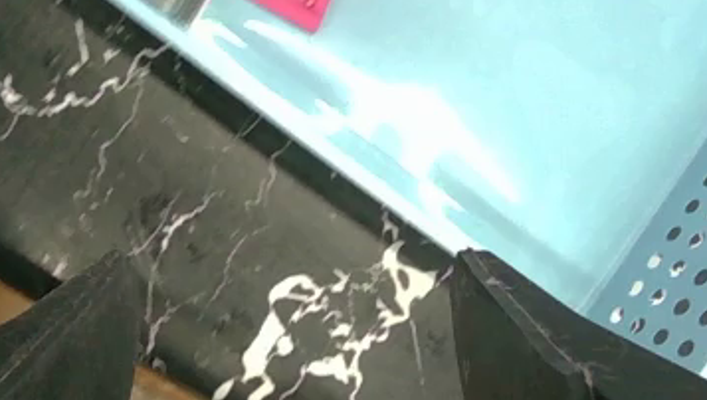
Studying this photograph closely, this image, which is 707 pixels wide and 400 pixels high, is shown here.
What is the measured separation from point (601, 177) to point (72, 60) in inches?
9.37

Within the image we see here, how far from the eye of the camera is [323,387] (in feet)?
1.254

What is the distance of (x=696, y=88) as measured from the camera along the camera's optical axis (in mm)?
402

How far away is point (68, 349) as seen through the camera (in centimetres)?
10.3

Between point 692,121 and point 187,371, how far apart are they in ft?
0.837

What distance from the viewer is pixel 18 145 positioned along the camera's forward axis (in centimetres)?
34.2

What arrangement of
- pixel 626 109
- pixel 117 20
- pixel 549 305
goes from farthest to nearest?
pixel 626 109, pixel 117 20, pixel 549 305

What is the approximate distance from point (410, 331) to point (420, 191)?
0.064 metres

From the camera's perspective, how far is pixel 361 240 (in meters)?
0.379

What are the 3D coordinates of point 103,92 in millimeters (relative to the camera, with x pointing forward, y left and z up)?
(347, 103, 45)

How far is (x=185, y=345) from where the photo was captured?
1.203 ft

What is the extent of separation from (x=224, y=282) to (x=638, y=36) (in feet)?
0.710

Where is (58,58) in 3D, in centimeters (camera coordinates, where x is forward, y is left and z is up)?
(34.2, 12.1, 5.8)

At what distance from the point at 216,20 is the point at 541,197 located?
0.164 m

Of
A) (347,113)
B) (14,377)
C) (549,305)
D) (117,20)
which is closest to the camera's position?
(14,377)

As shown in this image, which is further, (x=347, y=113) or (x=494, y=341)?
(x=347, y=113)

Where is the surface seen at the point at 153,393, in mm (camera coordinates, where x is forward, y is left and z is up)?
(331, 78, -74)

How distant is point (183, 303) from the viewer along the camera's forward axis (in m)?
0.364

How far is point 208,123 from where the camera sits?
35.8cm

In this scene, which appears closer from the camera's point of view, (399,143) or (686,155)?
(399,143)

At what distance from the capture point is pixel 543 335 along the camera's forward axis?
0.102 m

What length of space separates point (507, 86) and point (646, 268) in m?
0.101

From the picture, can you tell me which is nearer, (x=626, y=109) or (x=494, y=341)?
(x=494, y=341)
